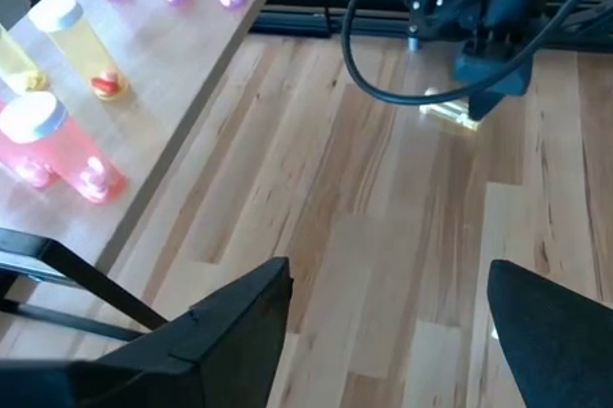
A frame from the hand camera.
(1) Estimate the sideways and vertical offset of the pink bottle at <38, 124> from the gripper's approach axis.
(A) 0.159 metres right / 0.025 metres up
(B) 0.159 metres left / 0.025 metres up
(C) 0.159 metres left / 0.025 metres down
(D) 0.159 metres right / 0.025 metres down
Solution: B
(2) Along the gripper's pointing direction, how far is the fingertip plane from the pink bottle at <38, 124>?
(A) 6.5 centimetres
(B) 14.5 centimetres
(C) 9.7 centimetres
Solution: C
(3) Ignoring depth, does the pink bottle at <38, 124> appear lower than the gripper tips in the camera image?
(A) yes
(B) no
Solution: B
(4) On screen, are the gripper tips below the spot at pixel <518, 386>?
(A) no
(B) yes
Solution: A
